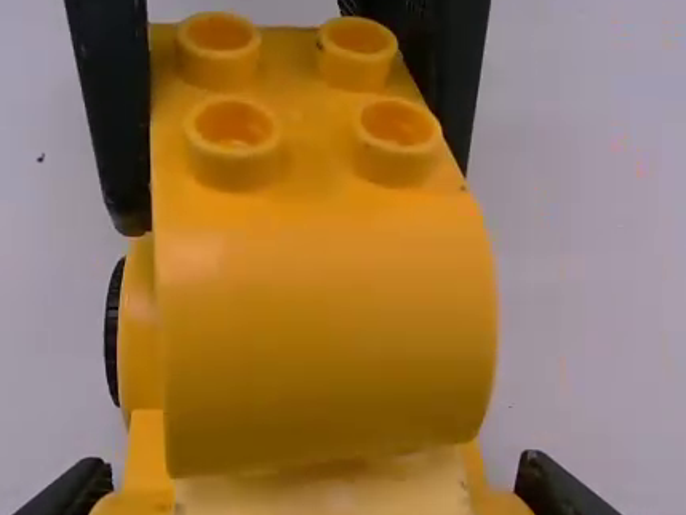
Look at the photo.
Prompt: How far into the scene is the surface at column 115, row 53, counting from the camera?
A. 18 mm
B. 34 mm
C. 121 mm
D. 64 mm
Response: D

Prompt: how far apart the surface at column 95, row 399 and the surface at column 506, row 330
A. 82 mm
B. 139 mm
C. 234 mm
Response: A

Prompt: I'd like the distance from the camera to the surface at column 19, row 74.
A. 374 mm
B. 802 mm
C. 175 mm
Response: C

